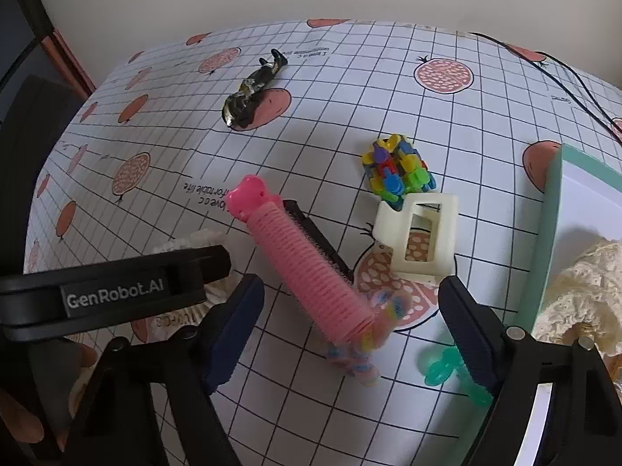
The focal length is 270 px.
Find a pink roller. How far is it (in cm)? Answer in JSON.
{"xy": [342, 315], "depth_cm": 10.6}
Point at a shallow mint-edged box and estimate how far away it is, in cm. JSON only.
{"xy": [543, 251], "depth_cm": 13.9}
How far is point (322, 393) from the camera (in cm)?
13.5
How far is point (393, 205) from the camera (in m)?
0.173
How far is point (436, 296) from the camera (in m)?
0.156
